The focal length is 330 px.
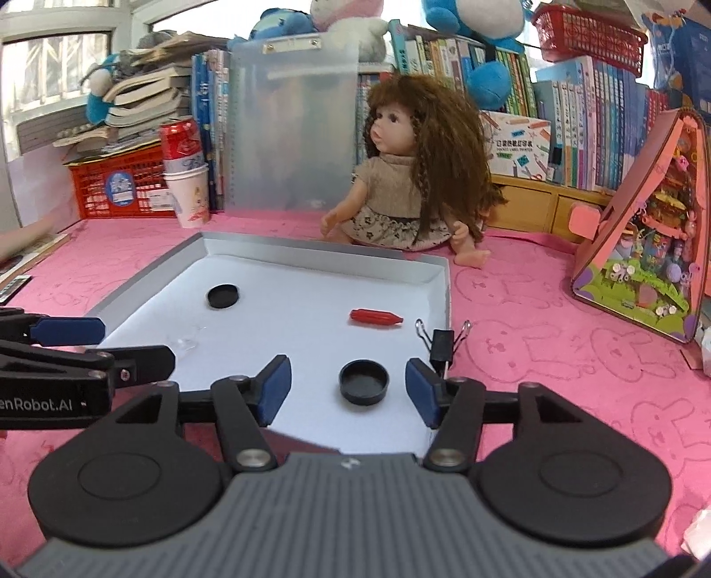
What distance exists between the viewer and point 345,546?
36 mm

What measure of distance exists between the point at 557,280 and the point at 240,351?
365 mm

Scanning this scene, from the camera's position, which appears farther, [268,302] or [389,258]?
[389,258]

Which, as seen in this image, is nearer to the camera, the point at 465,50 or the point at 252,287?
the point at 252,287

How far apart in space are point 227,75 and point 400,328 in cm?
48.9

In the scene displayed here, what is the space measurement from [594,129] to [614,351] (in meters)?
0.37

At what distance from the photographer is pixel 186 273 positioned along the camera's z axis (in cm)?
35.6

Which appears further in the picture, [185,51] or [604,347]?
[185,51]

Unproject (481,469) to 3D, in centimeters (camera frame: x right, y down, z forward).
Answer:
(2.5, 3.5, 5.2)

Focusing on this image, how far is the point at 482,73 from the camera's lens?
15.07 inches

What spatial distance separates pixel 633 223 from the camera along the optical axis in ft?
0.84

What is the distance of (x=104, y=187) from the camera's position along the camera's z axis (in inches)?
21.95

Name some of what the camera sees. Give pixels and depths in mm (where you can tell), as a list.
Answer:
- clear small cup (183, 343)
- shallow white tray (438, 284)
- black binder clip (443, 346): 212 mm

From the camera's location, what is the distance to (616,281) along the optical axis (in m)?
0.28

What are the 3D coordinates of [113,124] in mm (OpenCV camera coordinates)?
(-468, -312, 468)

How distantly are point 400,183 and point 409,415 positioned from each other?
28.3cm

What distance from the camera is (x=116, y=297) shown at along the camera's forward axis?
0.864 ft

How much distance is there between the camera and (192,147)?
1.440 ft
